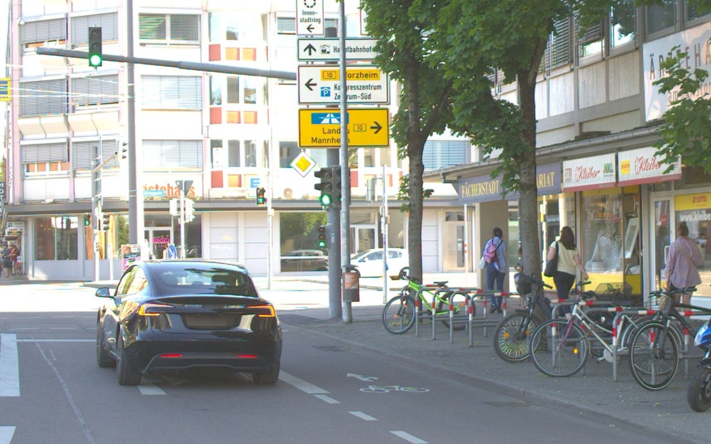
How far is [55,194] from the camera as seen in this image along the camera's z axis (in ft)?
259

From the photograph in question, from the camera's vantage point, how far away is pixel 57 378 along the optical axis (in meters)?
19.7

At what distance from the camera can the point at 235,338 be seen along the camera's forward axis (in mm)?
17388

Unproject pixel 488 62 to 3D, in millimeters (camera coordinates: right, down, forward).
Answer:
(1612, -1921, 19595)

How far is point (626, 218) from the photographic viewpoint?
32596 mm

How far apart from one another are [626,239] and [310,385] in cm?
1470

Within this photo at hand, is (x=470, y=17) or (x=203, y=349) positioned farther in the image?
(x=470, y=17)

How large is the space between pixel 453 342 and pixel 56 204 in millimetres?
55828

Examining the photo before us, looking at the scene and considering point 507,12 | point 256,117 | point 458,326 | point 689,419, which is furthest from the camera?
point 256,117

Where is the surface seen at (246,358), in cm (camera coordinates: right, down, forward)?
(-117, 146, 1738)

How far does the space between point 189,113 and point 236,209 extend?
5.04m

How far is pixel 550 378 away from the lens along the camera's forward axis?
18724 mm

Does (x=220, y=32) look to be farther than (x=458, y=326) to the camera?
Yes

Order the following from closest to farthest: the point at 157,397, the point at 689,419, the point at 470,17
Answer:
the point at 689,419 → the point at 157,397 → the point at 470,17

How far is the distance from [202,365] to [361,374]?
12.1 ft

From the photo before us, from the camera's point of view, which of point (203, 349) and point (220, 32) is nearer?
point (203, 349)

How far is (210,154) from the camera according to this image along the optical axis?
77.1m

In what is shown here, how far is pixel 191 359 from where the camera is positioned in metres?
17.3

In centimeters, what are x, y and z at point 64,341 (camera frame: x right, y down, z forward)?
(-475, 194, 2650)

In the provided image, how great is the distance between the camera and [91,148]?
254 ft

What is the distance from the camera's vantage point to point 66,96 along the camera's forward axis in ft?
257

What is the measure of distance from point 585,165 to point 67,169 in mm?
53057

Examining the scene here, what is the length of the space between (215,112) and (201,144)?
1736mm
